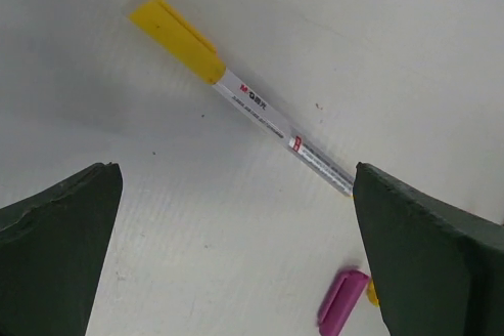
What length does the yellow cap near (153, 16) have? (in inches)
1.6
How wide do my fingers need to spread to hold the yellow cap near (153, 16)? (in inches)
0.5
